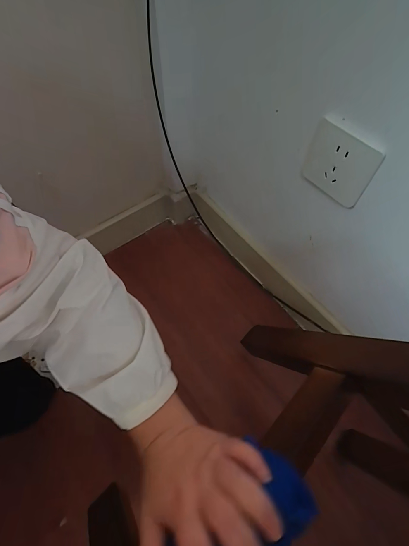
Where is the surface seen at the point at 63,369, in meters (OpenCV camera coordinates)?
(-0.138, 0.094, 0.281)

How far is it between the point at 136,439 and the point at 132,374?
0.210ft

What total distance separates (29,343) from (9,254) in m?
0.132

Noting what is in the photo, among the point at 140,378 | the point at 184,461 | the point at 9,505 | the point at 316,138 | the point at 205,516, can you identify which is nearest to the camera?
the point at 205,516

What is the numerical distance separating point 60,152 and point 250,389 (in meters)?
0.591

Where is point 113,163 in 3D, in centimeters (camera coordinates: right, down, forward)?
(-17.6, -21.2, 55.9)

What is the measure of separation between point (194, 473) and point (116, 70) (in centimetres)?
37.3

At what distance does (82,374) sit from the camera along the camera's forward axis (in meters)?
0.280

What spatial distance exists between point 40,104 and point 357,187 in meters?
0.468

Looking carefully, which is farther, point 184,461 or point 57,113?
point 57,113

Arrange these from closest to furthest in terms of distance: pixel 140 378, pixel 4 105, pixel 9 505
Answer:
pixel 140 378, pixel 4 105, pixel 9 505

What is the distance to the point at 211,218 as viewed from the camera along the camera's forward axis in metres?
0.674

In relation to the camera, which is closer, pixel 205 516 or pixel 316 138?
pixel 205 516

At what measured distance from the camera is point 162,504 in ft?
0.779

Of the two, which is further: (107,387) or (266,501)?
(107,387)

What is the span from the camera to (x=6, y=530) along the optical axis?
1.605 ft

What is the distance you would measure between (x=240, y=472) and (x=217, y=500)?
0.025m

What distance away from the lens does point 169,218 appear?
74.9 centimetres

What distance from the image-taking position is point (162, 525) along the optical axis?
23.2 centimetres

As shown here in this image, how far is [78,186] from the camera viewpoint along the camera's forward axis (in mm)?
635

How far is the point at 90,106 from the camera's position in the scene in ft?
1.303

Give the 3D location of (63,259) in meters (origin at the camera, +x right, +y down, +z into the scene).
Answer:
(-0.125, -0.012, 0.255)

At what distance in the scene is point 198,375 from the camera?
0.624 m
